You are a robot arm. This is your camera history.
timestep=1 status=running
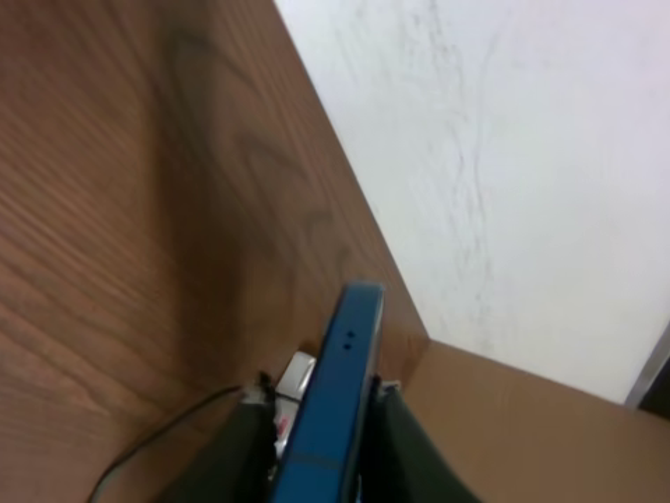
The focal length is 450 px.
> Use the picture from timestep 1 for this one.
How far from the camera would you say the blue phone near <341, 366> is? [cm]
8.0 cm.
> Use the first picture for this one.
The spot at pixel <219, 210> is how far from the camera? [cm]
39.6 cm.
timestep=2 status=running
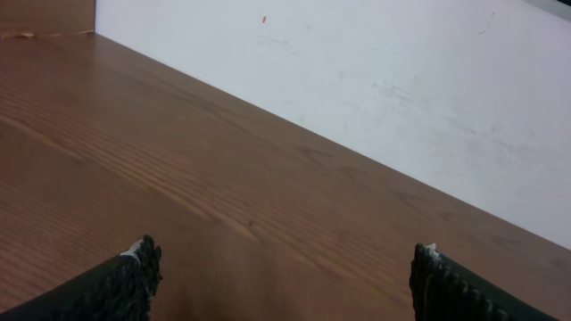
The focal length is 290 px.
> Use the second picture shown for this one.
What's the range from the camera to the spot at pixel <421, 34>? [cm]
50.6 cm.
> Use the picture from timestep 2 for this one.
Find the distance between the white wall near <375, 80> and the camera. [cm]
55.8 cm.
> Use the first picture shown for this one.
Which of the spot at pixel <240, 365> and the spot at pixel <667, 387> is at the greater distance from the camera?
The spot at pixel <667, 387>.
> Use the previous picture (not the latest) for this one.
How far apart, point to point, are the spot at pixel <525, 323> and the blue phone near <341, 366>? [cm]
69.3 cm.
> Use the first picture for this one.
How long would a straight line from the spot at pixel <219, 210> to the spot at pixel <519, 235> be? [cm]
33.3 cm.
